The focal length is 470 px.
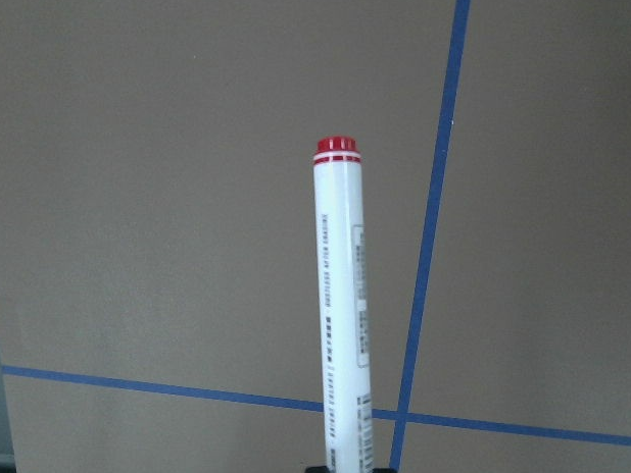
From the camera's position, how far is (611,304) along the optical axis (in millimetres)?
394

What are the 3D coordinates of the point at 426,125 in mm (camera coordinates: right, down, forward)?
(86, -86, 367)

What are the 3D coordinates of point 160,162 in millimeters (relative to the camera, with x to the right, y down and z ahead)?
(-128, -61, 394)

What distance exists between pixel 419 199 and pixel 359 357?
0.268 m

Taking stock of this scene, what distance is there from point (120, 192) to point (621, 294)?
1.404ft

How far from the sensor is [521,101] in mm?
356

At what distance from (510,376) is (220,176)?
12.14 inches

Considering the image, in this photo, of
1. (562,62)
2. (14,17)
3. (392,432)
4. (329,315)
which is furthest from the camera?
(392,432)

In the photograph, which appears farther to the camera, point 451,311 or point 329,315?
point 451,311

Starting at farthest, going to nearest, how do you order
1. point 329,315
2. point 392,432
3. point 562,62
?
1. point 392,432
2. point 562,62
3. point 329,315

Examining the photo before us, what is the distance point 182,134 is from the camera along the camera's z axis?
15.18 inches

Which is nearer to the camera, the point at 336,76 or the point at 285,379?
the point at 336,76

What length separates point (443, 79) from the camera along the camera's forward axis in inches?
14.03

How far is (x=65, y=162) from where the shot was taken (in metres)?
0.402

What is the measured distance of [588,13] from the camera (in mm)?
336

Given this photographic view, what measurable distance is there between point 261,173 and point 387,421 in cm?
25.9

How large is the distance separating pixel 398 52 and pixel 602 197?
0.195 meters

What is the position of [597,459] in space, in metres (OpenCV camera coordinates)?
(0.263, 0.208, 0.437)

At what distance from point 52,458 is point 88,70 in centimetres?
39.7

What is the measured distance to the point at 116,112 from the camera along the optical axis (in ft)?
1.265

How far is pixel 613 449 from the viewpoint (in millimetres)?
432

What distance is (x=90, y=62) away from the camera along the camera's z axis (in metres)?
0.376
